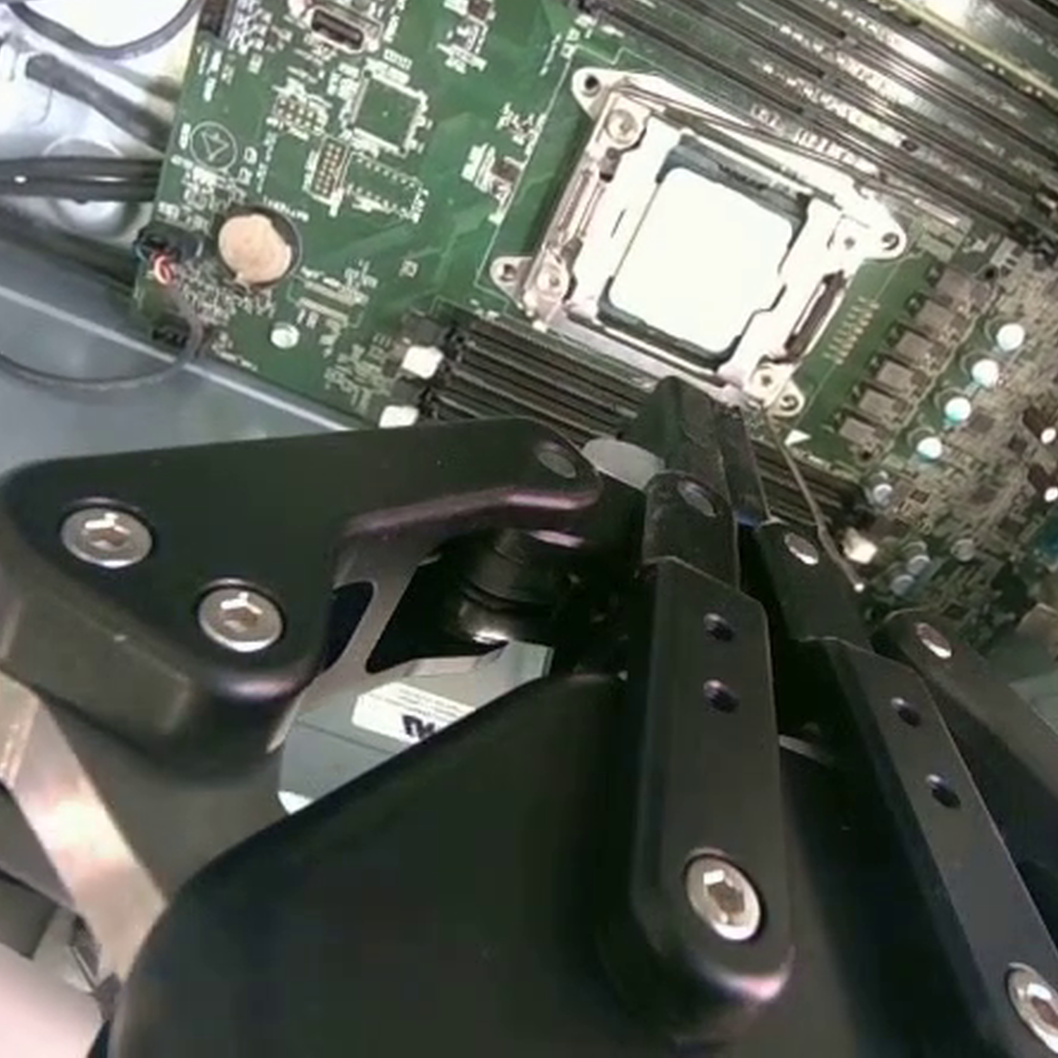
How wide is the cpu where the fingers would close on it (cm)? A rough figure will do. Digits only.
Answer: 4
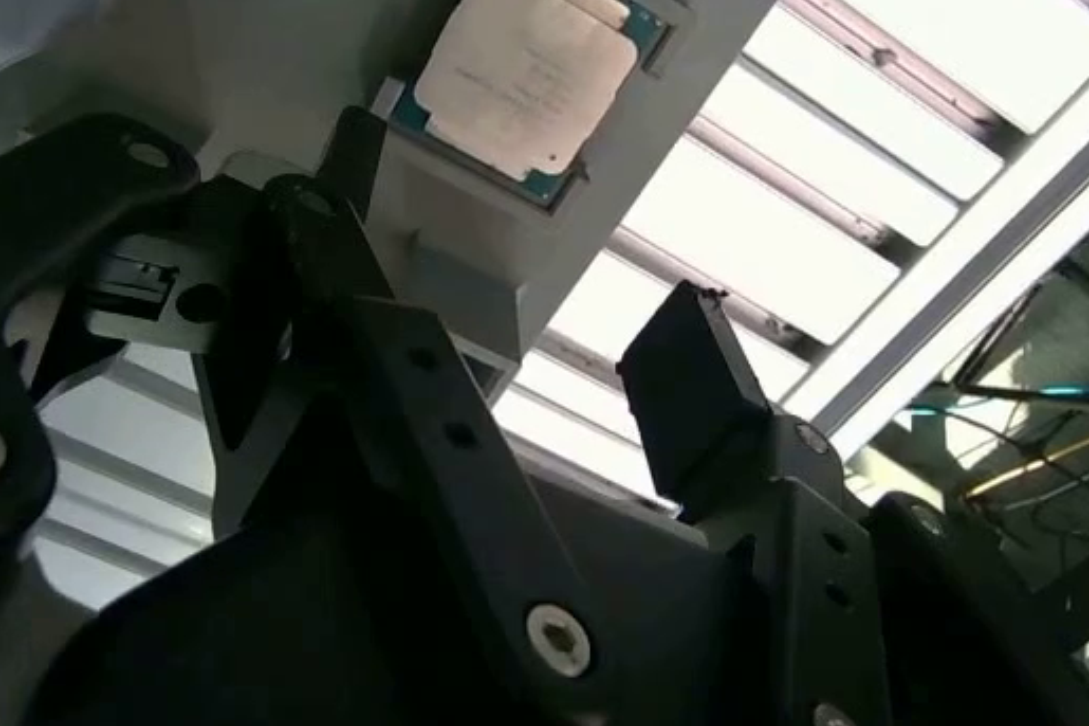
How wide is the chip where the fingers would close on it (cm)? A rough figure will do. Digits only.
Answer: 4
